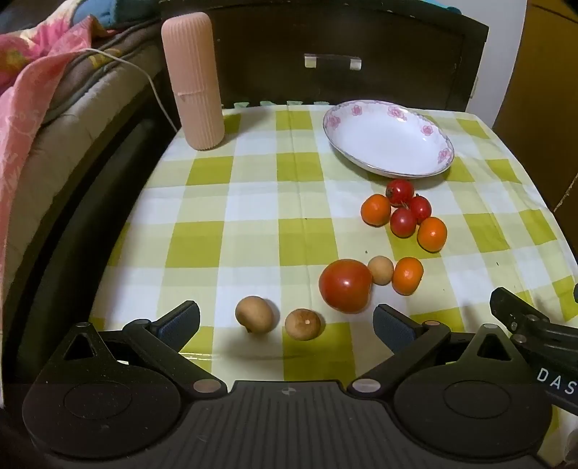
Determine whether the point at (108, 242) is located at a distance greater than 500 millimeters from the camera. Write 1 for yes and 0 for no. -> 0
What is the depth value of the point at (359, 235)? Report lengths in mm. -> Seen from the camera, the point at (359, 235) lies at a depth of 263 millimeters.
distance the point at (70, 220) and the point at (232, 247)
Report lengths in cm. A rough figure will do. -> The point at (70, 220) and the point at (232, 247) sit about 17 centimeters from each other.
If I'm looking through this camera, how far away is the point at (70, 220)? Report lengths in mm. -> The point at (70, 220) has a depth from the camera of 202 millimeters.
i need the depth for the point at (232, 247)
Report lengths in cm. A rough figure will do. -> Relative to the camera, the point at (232, 247) sits at a depth of 25 centimeters.
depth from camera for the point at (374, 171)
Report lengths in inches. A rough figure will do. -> The point at (374, 171) is at a depth of 11 inches.
